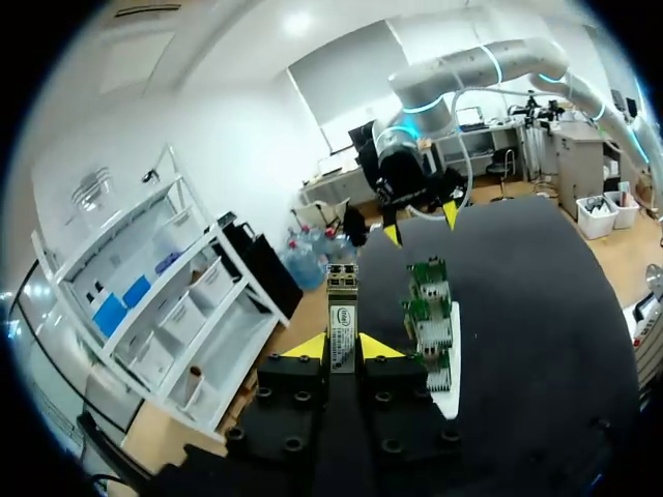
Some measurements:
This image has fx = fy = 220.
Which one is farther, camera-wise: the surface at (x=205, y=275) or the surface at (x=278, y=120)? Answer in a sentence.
The surface at (x=278, y=120) is further away.
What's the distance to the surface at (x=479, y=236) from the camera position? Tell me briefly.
52 centimetres, roughly.
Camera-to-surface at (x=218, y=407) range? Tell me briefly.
Looks like 102 centimetres.
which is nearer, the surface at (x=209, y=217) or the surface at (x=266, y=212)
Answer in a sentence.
I'd say the surface at (x=209, y=217).
